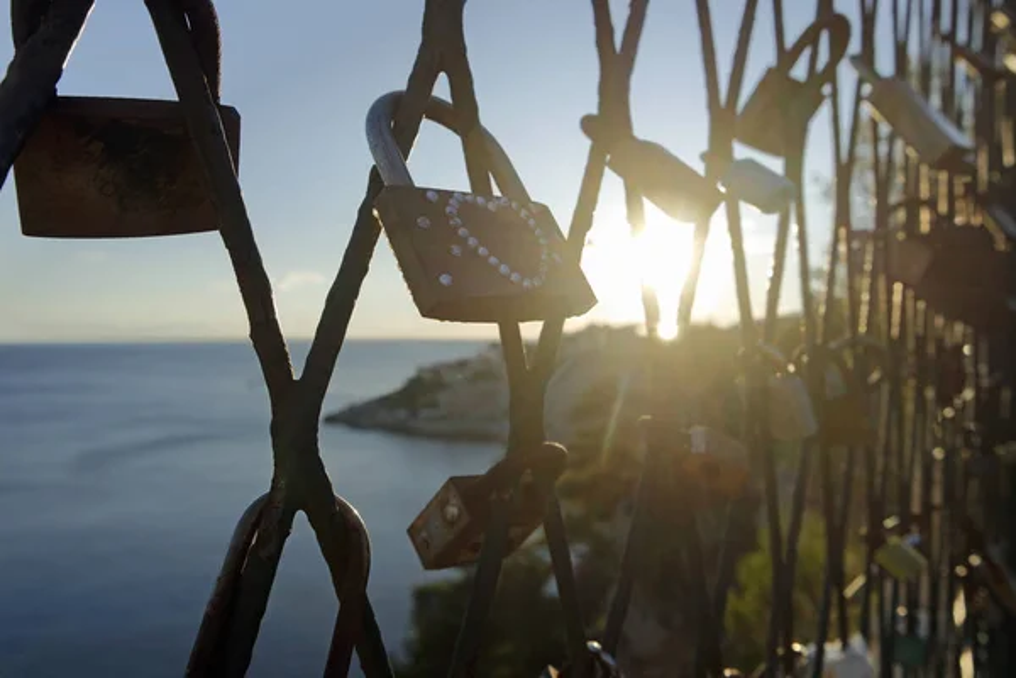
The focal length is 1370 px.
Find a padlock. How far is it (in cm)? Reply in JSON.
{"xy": [473, 238], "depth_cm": 27.6}
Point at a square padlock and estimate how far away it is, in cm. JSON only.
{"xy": [115, 170], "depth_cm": 26.9}
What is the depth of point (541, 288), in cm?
28.1
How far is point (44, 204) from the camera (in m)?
0.27
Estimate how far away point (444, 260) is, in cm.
26.8
